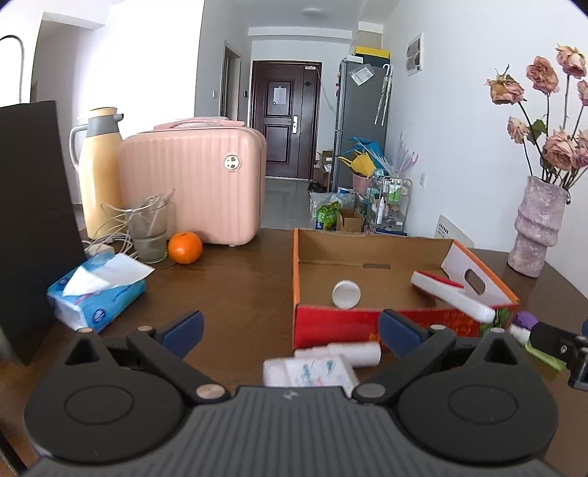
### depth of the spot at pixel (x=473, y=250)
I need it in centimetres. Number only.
63.2

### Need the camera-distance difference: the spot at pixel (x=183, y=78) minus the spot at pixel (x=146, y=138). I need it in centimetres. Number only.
177.5

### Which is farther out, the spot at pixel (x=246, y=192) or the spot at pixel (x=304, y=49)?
spot at pixel (x=304, y=49)

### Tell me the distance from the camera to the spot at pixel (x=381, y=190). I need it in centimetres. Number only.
200.0

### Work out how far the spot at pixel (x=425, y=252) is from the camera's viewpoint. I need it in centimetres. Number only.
50.7

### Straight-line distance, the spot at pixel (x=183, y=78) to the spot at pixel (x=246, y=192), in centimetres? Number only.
254.0

